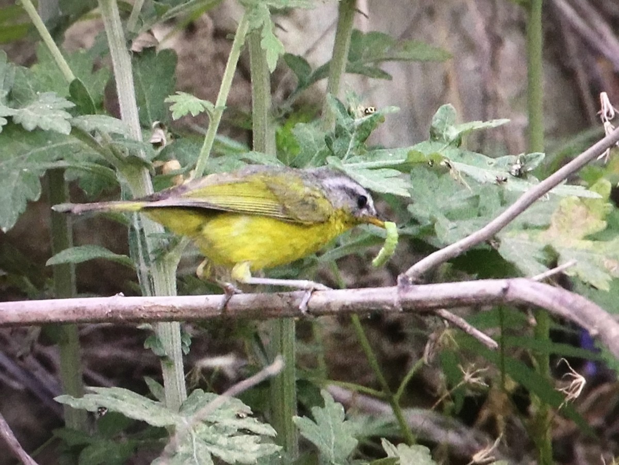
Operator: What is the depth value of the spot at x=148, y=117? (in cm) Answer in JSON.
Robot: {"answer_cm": 40.1}
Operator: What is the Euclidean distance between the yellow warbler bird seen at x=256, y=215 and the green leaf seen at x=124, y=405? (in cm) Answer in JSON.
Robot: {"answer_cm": 9.0}
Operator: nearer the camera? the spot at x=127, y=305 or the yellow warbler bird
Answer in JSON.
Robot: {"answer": "spot at x=127, y=305"}
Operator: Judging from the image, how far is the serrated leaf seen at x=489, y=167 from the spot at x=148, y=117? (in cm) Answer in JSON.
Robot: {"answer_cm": 12.7}
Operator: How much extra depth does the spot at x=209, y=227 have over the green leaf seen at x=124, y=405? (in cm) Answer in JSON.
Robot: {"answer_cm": 5.3}
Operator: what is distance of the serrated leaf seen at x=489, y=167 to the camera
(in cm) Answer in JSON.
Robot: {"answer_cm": 35.0}
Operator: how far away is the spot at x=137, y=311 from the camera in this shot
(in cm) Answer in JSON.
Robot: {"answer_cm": 32.1}
